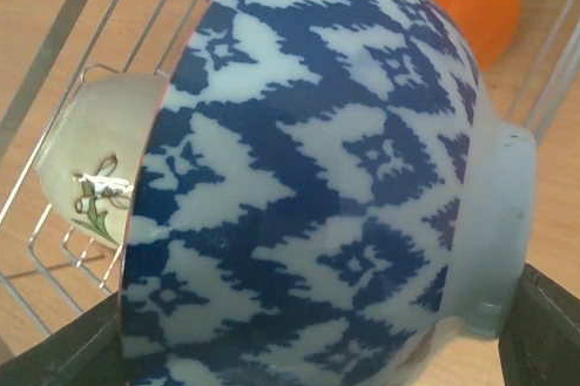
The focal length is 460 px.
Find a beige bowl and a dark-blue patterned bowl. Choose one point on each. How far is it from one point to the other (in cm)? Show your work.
Beige bowl: at (92, 148), depth ≈ 25.6 cm
Dark-blue patterned bowl: at (330, 222), depth ≈ 6.3 cm
Difference in the image plane ≈ 13.7 cm
Depth difference = 25.6 − 6.3 = 19.3 cm
Straight-line distance = √(difference in the image plane² + depth difference²) = √(13.7² + 19.3²) = 23.7 cm
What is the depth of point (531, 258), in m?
0.273
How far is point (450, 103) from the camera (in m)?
0.079
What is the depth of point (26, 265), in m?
0.438
